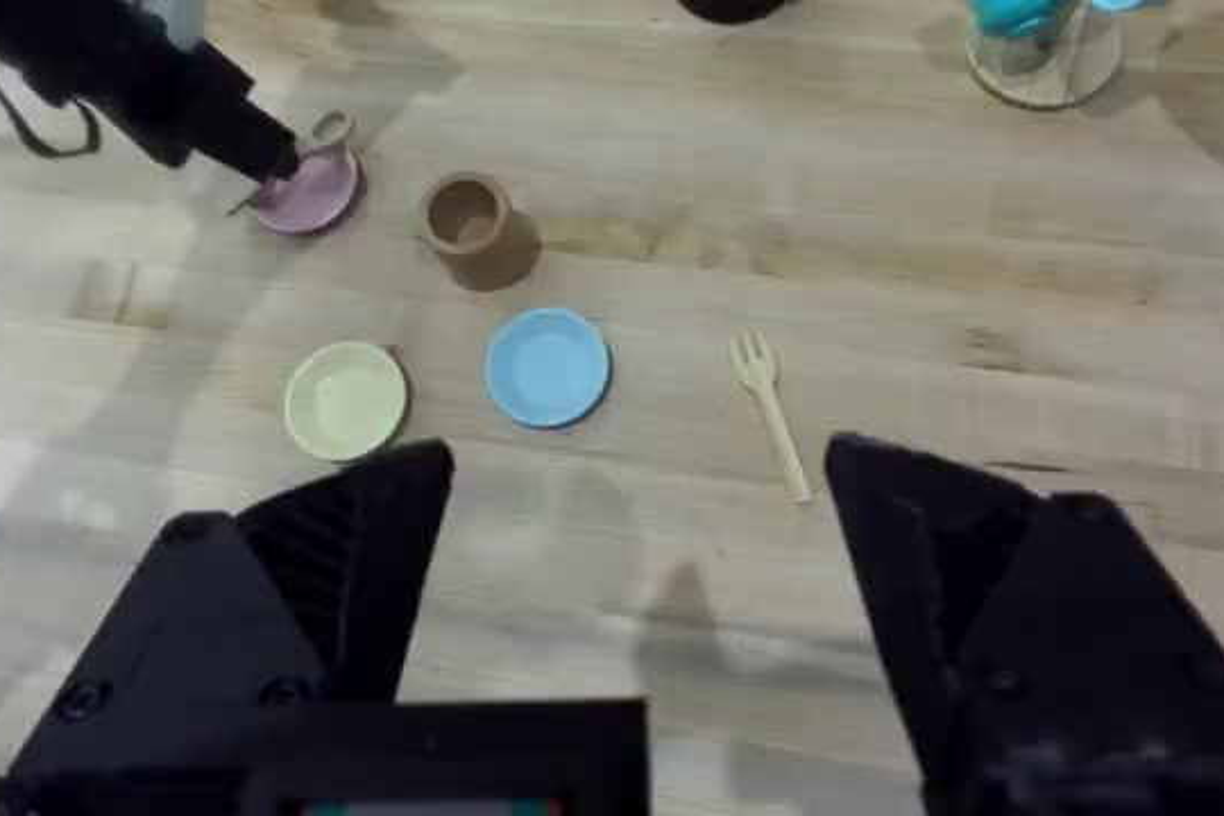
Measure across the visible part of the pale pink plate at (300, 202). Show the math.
Physical span ≈ 7.5 cm
Opposite edges: (268, 227), (356, 163)
Span in the image = √((356 − 268)² + (227 − 163)²) = 109 px
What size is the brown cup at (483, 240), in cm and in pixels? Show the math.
Physical span ≈ 7.9 cm
Opposite edges: (436, 183), (518, 281)
Span in the image = √((518 − 436)² + (281 − 183)²) = 128 px
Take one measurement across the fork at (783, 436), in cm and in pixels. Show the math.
Physical span ≈ 11.2 cm
Opposite edges: (742, 333), (809, 499)
Span in the image = √((809 − 742)² + (499 − 333)²) = 179 px
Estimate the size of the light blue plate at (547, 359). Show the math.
Physical span ≈ 7.7 cm
Opposite edges: (504, 411), (590, 324)
Span in the image = √((590 − 504)² + (411 − 324)²) = 122 px
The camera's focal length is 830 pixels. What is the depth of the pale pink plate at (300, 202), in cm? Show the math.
Depth = focal length × physical span ÷ span in the image = 830 × 7.5 ÷ 109 = 57.1 cm
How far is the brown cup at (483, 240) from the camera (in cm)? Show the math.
Depth = focal length × physical span ÷ span in the image = 830 × 7.9 ÷ 128 = 51.2 cm
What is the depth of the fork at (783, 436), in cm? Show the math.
Depth = focal length × physical span ÷ span in the image = 830 × 11.2 ÷ 179 = 51.9 cm
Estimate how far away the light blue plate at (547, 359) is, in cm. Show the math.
Depth = focal length × physical span ÷ span in the image = 830 × 7.7 ÷ 122 = 52.4 cm
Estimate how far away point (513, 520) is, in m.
0.51
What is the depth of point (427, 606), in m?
0.50
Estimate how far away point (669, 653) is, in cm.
47.9
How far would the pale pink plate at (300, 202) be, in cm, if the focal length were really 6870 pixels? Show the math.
Depth = focal length × physical span ÷ span in the image = 6870 × 7.5 ÷ 109 = 472.7 cm
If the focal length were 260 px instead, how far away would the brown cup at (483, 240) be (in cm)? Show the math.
Depth = focal length × physical span ÷ span in the image = 260 × 7.9 ÷ 128 = 16.0 cm
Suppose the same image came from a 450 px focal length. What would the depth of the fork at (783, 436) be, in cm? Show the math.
Depth = focal length × physical span ÷ span in the image = 450 × 11.2 ÷ 179 = 28.2 cm
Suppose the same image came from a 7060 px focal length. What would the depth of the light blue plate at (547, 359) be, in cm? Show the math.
Depth = focal length × physical span ÷ span in the image = 7060 × 7.7 ÷ 122 = 445.6 cm
